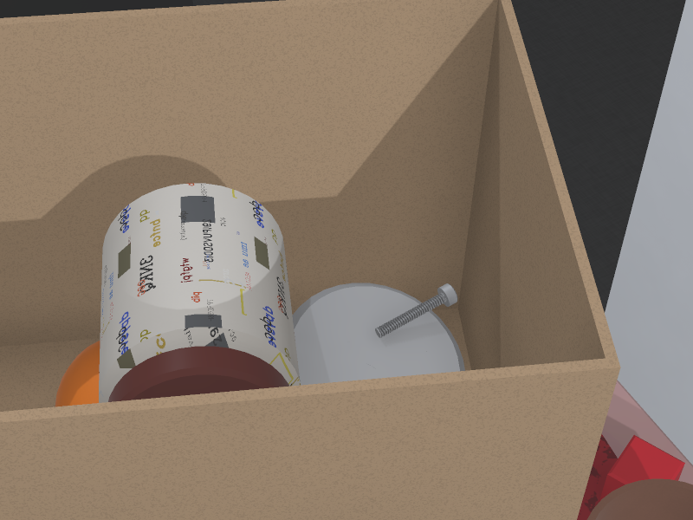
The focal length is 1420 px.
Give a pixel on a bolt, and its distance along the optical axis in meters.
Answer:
(420,309), 0.629 meters

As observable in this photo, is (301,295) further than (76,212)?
Yes

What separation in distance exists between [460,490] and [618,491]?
110 millimetres

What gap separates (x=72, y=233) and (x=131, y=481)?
217mm

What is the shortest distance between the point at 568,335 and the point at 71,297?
0.295 meters

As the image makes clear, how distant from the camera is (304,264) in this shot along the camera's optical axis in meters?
0.725

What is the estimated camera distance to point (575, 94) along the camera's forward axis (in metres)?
2.104

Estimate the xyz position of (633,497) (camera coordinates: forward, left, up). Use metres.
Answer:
(0.614, -0.124, -0.103)

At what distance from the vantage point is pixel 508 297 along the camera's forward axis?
0.632 metres

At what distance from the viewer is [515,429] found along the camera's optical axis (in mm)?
500

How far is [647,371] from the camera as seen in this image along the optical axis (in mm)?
1317

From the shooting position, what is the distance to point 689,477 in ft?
2.322

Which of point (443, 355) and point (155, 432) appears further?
point (443, 355)

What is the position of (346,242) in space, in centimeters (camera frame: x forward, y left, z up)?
(71.5, 0.0, 0.9)

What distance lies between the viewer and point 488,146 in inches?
25.64

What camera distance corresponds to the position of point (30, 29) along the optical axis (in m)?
0.587

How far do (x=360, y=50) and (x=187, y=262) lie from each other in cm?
12.6

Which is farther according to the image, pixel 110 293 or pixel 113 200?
pixel 113 200
